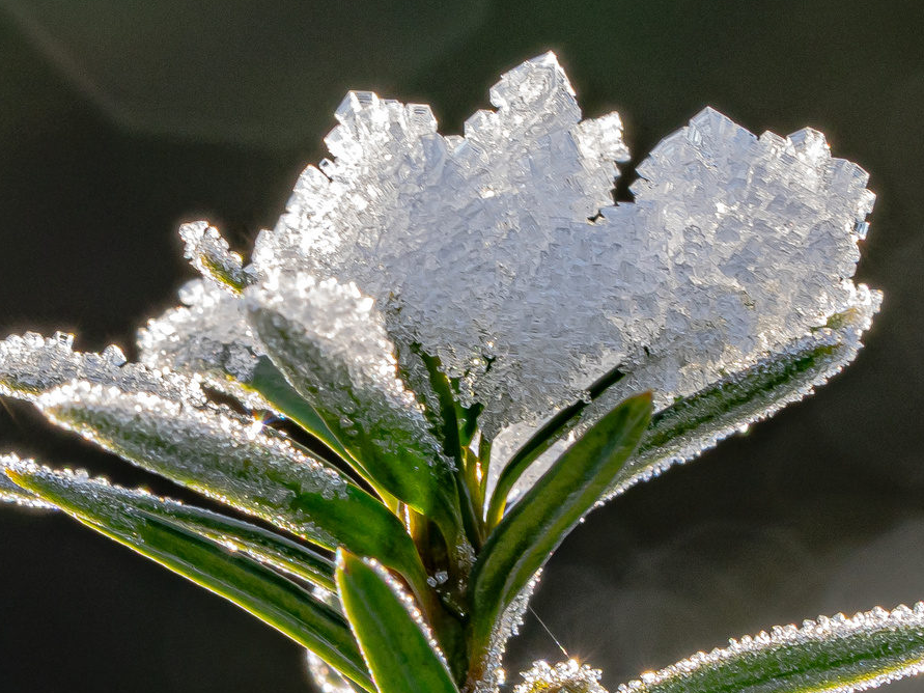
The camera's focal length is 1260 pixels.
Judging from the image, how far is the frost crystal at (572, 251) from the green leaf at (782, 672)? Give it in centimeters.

roughly 1.9 cm

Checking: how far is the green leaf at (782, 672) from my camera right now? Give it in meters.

roughly 0.049 m

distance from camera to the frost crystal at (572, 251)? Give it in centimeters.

roughly 5.1 cm

